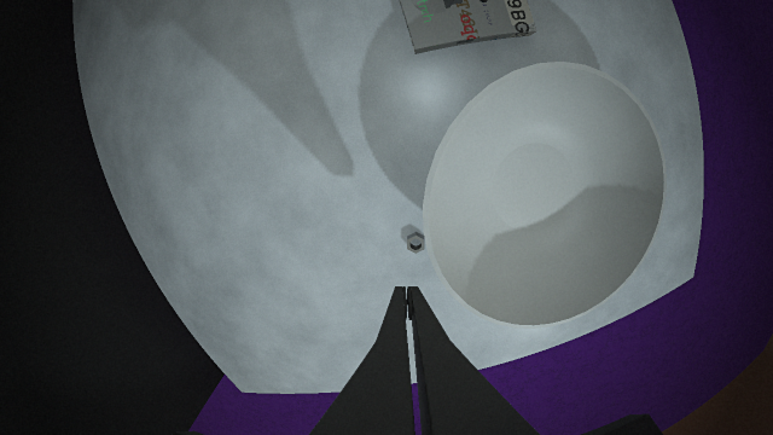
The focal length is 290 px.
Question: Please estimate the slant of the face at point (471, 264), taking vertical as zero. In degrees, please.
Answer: 34

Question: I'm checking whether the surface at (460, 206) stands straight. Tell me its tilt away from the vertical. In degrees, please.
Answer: 45

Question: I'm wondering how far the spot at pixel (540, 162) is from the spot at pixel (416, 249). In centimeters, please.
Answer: 10.8

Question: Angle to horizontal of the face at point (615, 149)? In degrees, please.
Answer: 53

